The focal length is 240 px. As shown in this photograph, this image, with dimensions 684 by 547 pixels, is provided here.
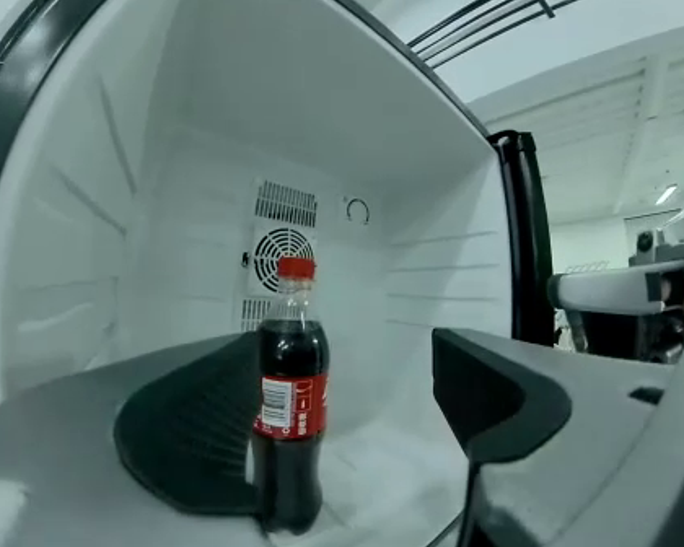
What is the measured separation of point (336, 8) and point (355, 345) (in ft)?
1.345

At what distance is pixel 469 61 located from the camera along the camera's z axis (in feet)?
4.734

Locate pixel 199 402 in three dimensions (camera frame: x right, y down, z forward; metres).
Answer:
(-0.038, 0.036, 0.061)

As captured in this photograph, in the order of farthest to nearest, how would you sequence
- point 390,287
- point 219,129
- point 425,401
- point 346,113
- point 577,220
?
point 577,220 > point 390,287 > point 425,401 > point 219,129 > point 346,113

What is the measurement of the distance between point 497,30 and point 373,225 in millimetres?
2408

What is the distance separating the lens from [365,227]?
0.401 m

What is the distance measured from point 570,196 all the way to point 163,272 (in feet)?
15.907

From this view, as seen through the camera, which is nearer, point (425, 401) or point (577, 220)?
point (425, 401)

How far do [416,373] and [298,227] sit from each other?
26.9 cm

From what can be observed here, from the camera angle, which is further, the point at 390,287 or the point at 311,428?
the point at 390,287

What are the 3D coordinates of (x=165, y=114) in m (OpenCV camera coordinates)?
(-0.180, -0.147, 0.181)

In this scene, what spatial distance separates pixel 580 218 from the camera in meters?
3.534

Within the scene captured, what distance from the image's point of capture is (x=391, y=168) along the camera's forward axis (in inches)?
12.57

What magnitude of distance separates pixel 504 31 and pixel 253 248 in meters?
2.565

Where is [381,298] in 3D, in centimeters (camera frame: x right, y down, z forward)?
(6.6, 4.3, 41.1)

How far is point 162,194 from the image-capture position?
0.737ft

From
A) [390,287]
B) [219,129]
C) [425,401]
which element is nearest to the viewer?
[219,129]

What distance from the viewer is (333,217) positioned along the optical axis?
0.361 meters

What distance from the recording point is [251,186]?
28.6cm

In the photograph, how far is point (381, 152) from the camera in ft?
0.919

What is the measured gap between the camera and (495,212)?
0.266 metres

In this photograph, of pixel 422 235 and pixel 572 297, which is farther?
pixel 422 235

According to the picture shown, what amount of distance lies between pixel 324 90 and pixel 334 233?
0.212 metres
